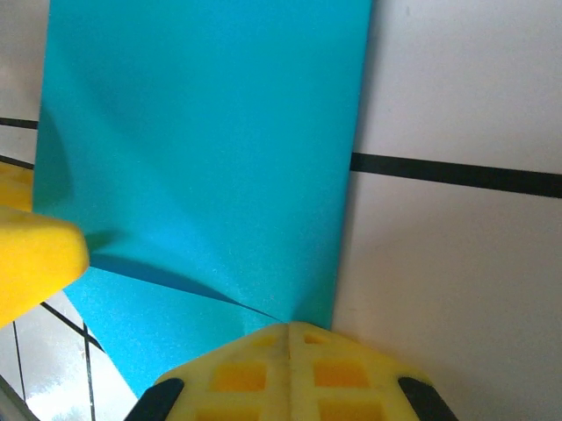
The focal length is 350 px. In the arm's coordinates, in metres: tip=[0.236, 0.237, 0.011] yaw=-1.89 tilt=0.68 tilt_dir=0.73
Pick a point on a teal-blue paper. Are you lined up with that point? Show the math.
Teal-blue paper: at (198, 118)
Going straight down, the gripper lands at: (288, 342)
Error right in the picture: about -0.024 m
Error up in the picture: about 0.060 m
Picture right, in the arm's axes = (cos(yaw), sin(yaw)) = (cos(-1.89), sin(-1.89)) = (-0.314, -0.949)
Picture up, in the arm's axes = (-sin(yaw), cos(yaw)) = (0.949, -0.314)
Move = error right * picture right + error up * picture up = -0.024 * (-0.314, -0.949) + 0.060 * (0.949, -0.314) = (0.064, 0.004) m
Goal = tip + move = (0.236, 0.237) + (0.064, 0.004) = (0.300, 0.241) m
Length of the move = sqrt(0.064^2 + 0.004^2) = 0.064 m
Lined up (within 0.02 m)? 0.064 >= 0.02, so no
